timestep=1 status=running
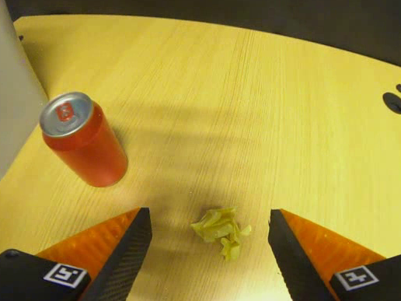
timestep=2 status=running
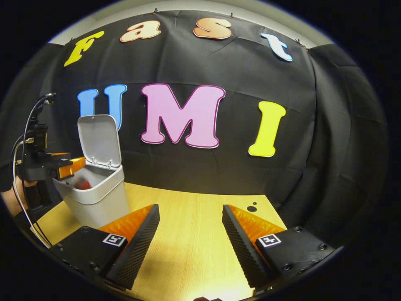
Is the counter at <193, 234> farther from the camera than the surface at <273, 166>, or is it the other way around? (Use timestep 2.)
surface at <273, 166>
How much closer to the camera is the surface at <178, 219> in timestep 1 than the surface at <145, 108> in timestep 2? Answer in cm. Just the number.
25.8
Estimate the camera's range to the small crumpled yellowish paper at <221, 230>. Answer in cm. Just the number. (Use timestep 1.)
22.6
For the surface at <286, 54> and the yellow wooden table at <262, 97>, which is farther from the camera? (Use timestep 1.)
surface at <286, 54>
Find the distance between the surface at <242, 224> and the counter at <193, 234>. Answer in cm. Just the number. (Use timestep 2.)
43.3
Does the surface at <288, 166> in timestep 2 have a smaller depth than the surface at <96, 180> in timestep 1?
nope
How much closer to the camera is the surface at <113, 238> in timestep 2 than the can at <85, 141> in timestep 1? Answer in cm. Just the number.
13.0
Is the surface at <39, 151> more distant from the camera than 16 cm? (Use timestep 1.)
yep
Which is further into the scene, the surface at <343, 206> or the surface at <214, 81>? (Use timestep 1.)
surface at <214, 81>
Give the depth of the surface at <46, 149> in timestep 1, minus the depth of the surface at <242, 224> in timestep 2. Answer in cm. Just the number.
18.7
